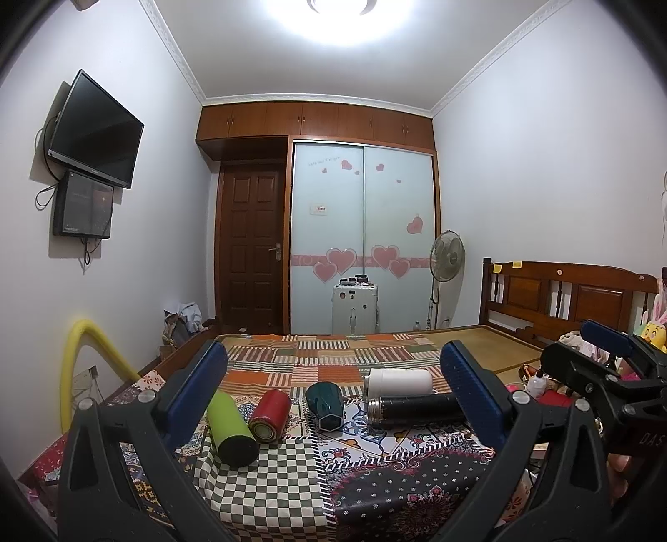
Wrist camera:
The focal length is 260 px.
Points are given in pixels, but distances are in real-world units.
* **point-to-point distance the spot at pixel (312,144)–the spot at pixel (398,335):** 1.92 m
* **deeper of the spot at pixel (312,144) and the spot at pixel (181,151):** The spot at pixel (312,144)
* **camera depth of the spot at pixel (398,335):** 1.59 m
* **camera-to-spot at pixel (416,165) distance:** 2.43 m
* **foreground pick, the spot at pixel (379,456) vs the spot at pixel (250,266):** The spot at pixel (379,456)
